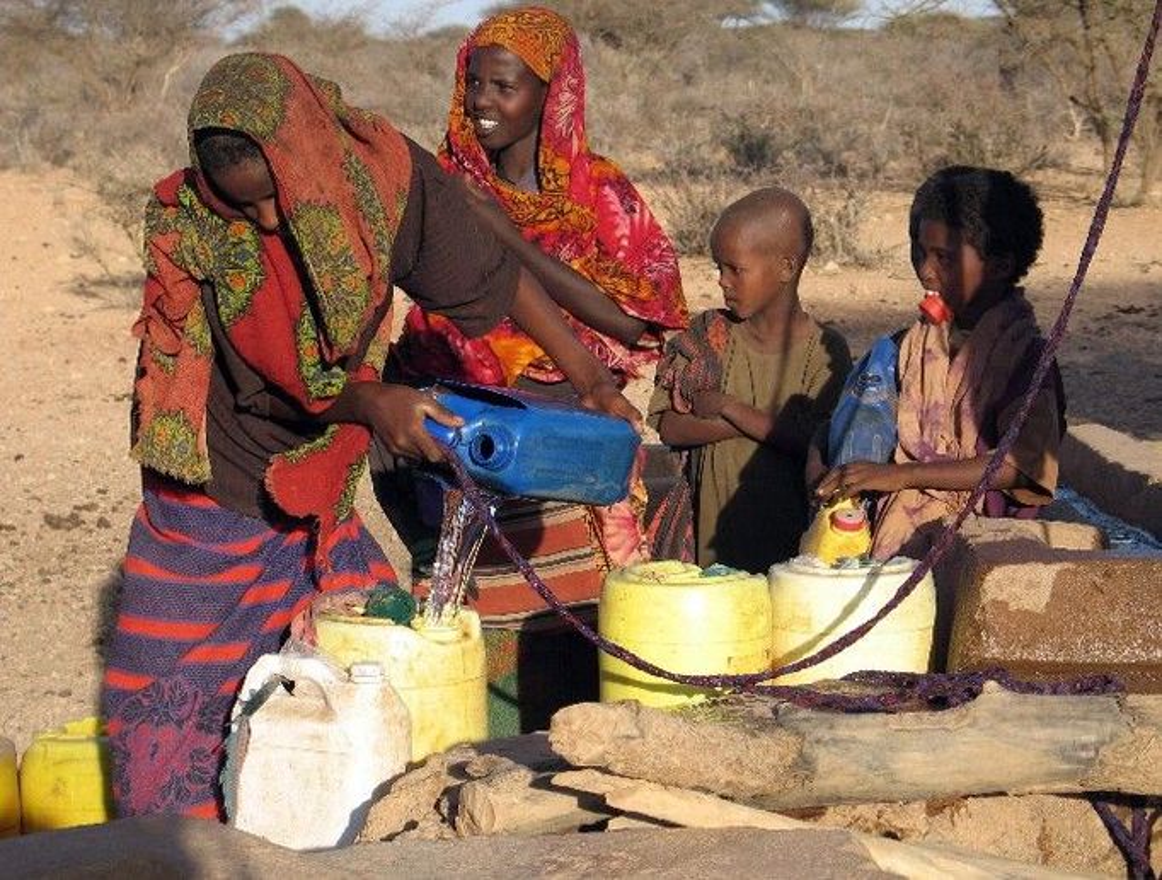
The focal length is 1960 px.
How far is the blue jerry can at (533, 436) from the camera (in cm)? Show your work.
Edges: (425, 423), (632, 473)
Physical size ≈ 37.1 cm
Size in the image = √((632 − 425)² + (473 − 423)²) = 213 px
Distance from the camera = focal length × physical size ÷ size in the image = 1960 × 37.1 ÷ 213 = 341.4 cm
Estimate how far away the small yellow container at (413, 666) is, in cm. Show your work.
Edges: (317, 649), (485, 649)
Physical size ≈ 30.1 cm
Size in the image = 485 − 317 = 168 px
Distance from the camera = focal length × physical size ÷ size in the image = 1960 × 30.1 ÷ 168 = 351.2 cm
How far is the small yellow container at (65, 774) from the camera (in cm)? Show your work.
Edges: (66, 722), (66, 828)
Physical size ≈ 22.1 cm
Size in the image = 828 − 722 = 106 px
Distance from the camera = focal length × physical size ÷ size in the image = 1960 × 22.1 ÷ 106 = 408.6 cm
